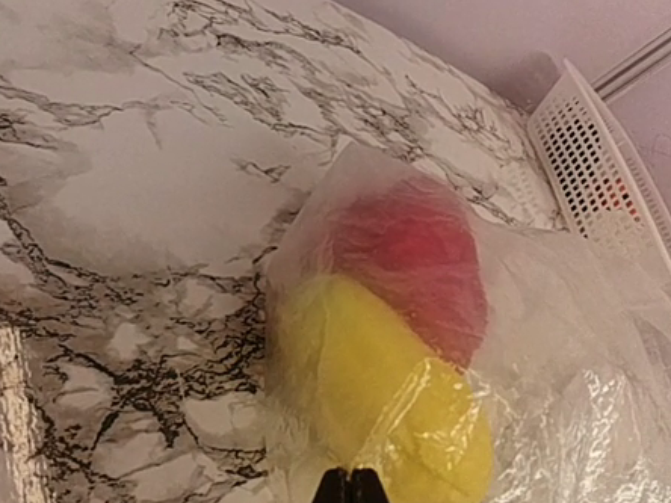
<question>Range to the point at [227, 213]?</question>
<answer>22.6 centimetres from the camera.</answer>
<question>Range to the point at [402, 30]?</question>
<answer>51.6 centimetres from the camera.</answer>
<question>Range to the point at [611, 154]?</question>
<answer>50.8 centimetres from the camera.</answer>
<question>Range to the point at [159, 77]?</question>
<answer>23.3 centimetres from the camera.</answer>
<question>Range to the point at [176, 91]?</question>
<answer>23.7 centimetres from the camera.</answer>
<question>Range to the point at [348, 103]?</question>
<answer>34.6 centimetres from the camera.</answer>
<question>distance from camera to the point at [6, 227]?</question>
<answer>15.0 centimetres from the camera.</answer>
